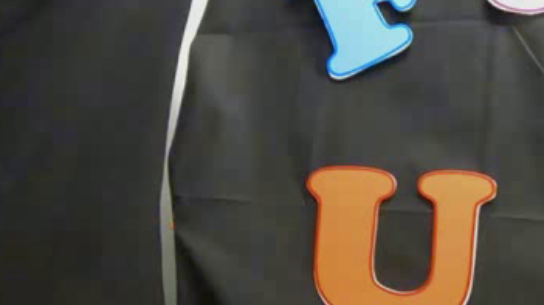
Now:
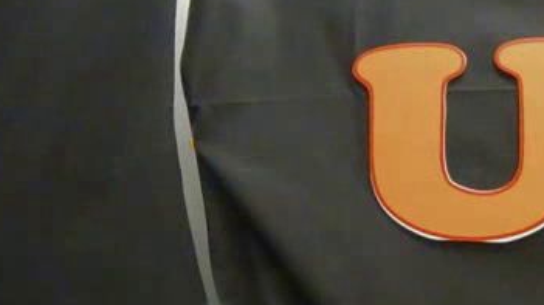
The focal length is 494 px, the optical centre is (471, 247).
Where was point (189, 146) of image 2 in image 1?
[170, 227]
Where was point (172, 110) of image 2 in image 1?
[159, 196]
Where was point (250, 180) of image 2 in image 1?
[217, 263]
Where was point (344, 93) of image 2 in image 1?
[299, 202]
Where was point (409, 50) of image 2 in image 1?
[352, 172]
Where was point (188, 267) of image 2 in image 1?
out of view
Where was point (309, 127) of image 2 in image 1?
[268, 226]
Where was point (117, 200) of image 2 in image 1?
[107, 266]
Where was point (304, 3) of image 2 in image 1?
[274, 120]
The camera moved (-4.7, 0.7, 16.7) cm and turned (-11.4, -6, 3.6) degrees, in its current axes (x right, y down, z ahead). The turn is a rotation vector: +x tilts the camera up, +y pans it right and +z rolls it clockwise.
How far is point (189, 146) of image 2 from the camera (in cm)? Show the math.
Same point in image 1: (170, 227)
Lens distortion: too large to triangulate
Depth by eye ≈ 65.8 cm
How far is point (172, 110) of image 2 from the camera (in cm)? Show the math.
Same point in image 1: (159, 196)
Lens distortion: too large to triangulate
Depth by eye ≈ 61.1 cm
